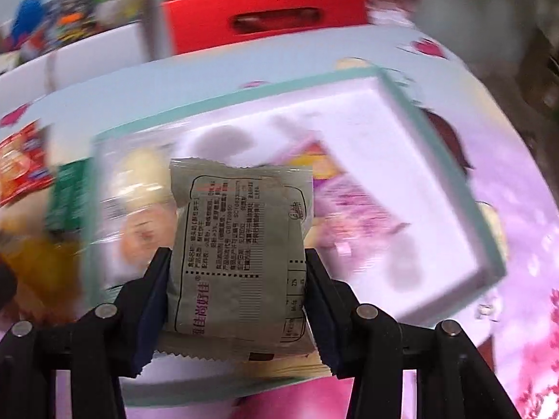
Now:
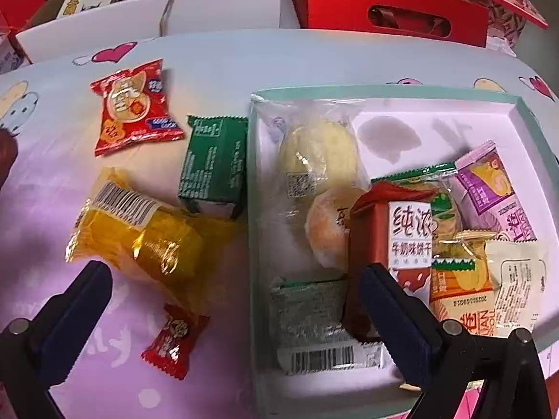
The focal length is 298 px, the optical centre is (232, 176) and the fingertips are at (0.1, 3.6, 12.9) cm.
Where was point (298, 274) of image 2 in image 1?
[118, 280]
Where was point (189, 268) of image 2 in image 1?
[53, 285]
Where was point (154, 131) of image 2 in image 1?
[34, 181]
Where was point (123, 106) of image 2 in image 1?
[8, 167]
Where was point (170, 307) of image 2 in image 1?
[47, 317]
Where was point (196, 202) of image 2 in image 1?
[59, 233]
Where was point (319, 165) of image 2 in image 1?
[127, 189]
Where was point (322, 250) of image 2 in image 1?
[131, 259]
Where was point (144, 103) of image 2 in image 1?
[21, 162]
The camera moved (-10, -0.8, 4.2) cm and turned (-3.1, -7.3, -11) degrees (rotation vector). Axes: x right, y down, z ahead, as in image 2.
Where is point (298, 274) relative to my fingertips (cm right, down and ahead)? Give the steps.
In image 1: (118, 280)
Lens distortion: too large to triangulate
Depth ~ 16.2 cm
Right of the camera ~ 3.8 cm
Down from the camera ~ 5.7 cm
Offset = (right, down, depth) - fingertips = (3.8, 5.7, 16.2) - (0.1, 3.6, 12.9) = (3.7, 2.1, 3.3) cm
Would the fingertips close on that exact spot? no
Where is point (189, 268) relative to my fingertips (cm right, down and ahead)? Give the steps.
In image 1: (53, 285)
Lens distortion: too large to triangulate
Depth ~ 15.9 cm
Right of the camera ~ -2.4 cm
Down from the camera ~ 5.1 cm
Offset = (right, down, depth) - fingertips = (-2.4, 5.1, 15.9) - (0.1, 3.6, 12.9) = (-2.5, 1.5, 3.0) cm
Would the fingertips close on that exact spot? no
